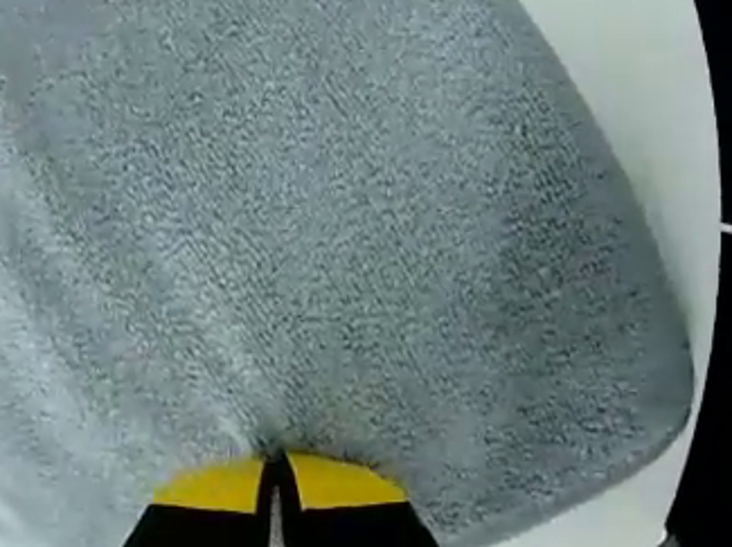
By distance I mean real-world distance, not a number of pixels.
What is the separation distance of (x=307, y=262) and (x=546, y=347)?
6.2 centimetres

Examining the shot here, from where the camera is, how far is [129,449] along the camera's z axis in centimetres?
12.0

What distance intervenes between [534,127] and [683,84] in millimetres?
54

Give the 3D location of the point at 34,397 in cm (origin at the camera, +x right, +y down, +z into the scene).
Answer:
(-10.0, 4.1, 11.8)

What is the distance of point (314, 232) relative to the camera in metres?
0.107

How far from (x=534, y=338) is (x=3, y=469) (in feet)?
0.590

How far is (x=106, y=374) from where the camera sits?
11.5 cm

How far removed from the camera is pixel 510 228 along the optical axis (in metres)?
0.106

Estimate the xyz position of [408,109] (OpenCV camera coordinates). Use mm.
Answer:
(10, -36, 101)

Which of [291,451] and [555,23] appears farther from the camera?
[291,451]

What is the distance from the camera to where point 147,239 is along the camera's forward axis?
0.353ft

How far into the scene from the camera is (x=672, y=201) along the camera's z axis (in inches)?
4.31

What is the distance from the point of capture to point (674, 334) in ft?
0.372

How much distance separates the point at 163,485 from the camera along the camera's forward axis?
0.123m

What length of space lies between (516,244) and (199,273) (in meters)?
0.075

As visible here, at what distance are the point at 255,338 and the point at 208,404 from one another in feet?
0.077

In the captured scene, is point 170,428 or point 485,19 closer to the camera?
point 485,19

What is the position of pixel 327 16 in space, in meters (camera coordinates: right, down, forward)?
(-0.007, -0.058, 0.097)

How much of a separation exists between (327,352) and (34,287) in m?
0.084

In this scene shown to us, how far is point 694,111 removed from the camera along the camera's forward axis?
0.105 m
